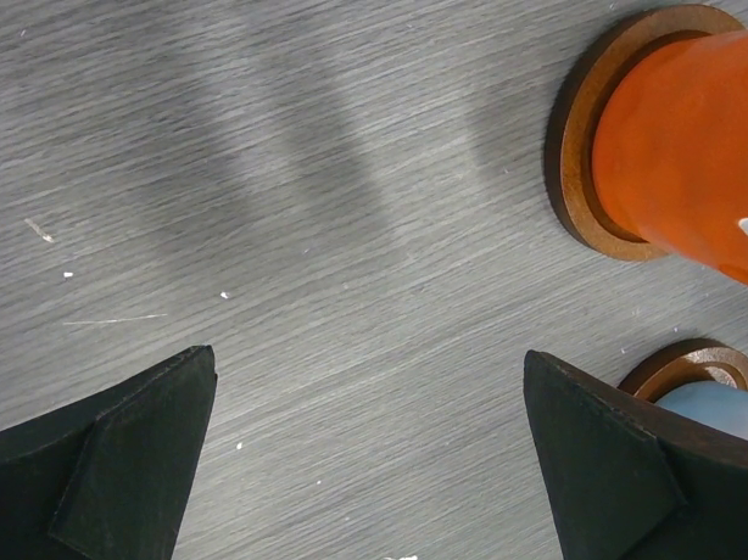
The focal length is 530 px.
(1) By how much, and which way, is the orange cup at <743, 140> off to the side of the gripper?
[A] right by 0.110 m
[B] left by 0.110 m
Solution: A
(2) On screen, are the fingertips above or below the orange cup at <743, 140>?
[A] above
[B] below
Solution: B
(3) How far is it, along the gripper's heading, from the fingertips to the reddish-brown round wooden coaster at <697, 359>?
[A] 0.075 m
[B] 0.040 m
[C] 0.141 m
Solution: A
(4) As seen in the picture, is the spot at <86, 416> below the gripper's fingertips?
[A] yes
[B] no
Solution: A
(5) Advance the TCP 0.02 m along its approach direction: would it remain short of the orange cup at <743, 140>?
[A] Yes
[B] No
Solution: A
